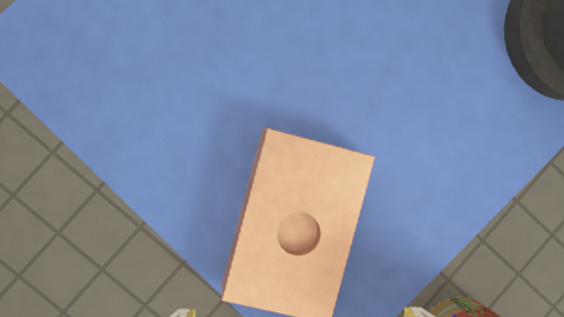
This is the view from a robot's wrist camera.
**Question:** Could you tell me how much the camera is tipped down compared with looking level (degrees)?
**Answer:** 81

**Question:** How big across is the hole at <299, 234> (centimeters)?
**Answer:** 2.4

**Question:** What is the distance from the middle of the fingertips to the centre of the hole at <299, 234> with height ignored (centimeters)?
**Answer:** 2.2

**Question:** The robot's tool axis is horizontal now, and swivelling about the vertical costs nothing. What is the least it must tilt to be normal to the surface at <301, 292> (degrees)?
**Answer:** 90

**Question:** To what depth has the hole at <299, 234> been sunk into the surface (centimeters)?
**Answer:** 0.9

